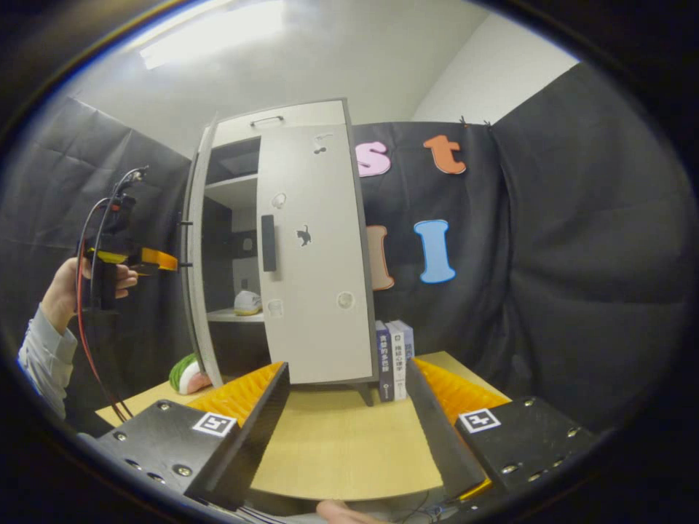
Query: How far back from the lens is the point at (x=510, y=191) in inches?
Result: 36.9 inches
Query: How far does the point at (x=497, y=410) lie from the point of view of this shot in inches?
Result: 2.4 inches
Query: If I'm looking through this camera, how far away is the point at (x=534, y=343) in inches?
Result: 29.5 inches
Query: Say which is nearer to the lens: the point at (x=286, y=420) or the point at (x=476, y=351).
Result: the point at (x=286, y=420)
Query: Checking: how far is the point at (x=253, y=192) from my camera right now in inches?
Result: 28.5 inches
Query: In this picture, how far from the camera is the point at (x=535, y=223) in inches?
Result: 31.0 inches
